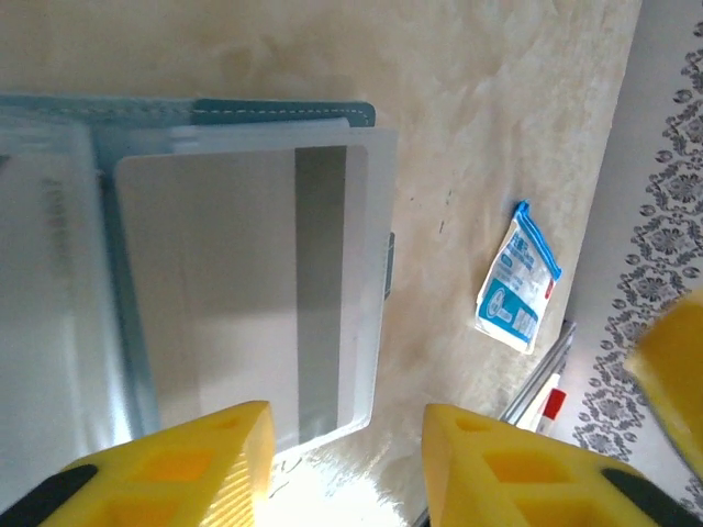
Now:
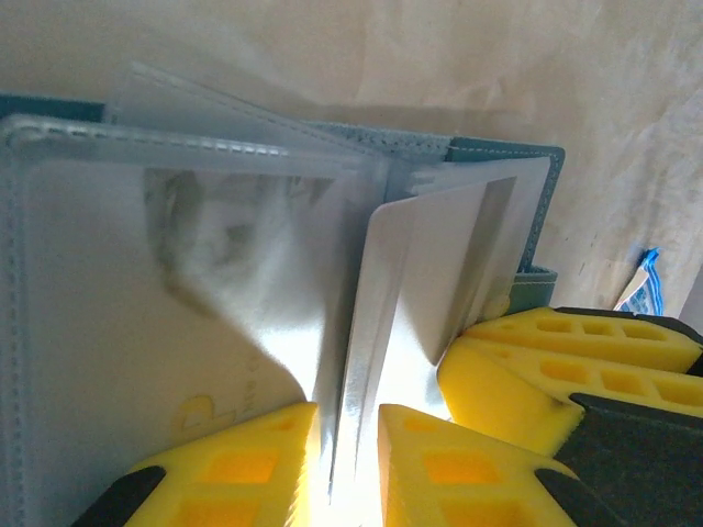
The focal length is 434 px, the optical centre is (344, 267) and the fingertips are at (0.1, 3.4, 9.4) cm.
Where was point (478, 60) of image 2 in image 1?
[226, 18]
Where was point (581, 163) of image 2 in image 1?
[407, 119]
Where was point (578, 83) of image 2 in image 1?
[377, 38]
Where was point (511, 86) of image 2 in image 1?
[283, 44]
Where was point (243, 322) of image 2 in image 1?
out of view
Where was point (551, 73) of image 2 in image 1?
[337, 29]
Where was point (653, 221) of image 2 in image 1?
[518, 172]
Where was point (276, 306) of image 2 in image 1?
out of view
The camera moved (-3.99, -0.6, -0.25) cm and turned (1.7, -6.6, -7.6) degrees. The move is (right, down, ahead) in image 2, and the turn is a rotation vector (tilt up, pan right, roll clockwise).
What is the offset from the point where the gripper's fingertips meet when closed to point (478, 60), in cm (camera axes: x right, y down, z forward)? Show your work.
Same point in image 1: (226, 18)
Lens distortion: small
Without the rotation = (226, 18) rotated by (-1.7, 6.6, 7.6) degrees = (311, 30)
Parallax in x = 311 − 478 = -167 px
Pixels from centre = 311 − 344 = -33 px
Depth = (focal length × move right − pixels from centre × move ahead) ÷ parallax = (434 × (-3.99) − (-33) × (-0.25)) ÷ (-167) = (-1731.66 − 8.25) ÷ (-167) = -1739.91 ÷ (-167) = 10.4 cm
Right of the camera = (x − centre x) × depth ÷ focal length = (478 − 344) × 10.4 ÷ 434 = 3.2 cm
Down from the camera = (y − centre y) × depth ÷ focal length = (60 − 267) × 10.4 ÷ 434 = -5.0 cm
Offset = (right, down, depth) − fingertips = (3.2, -5.0, 10.4) − (0.1, 3.4, 9.4) = (3.1, -8.4, 1.0) cm
Between the fingers? no
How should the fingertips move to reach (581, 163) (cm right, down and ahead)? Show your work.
Same point in image 1: (407, 119)
Lens distortion: small
Without the rotation = (407, 119) rotated by (-1.7, 6.6, 7.6) degrees = (477, 143)
Parallax in x = 477 − 581 = -104 px
Pixels from centre = 477 − 344 = 133 px
Depth = (focal length × move right − pixels from centre × move ahead) ÷ parallax = (434 × (-3.99) − 133 × (-0.25)) ÷ (-104) = (-1731.66 − (-33.25)) ÷ (-104) = -1698.41 ÷ (-104) = 16.3 cm
Right of the camera = (x − centre x) × depth ÷ focal length = (581 − 344) × 16.3 ÷ 434 = 8.9 cm
Down from the camera = (y − centre y) × depth ÷ focal length = (163 − 267) × 16.3 ÷ 434 = -3.9 cm
Offset = (right, down, depth) − fingertips = (8.9, -3.9, 16.3) − (0.1, 3.4, 9.4) = (8.8, -7.3, 6.9) cm
Between the fingers? no
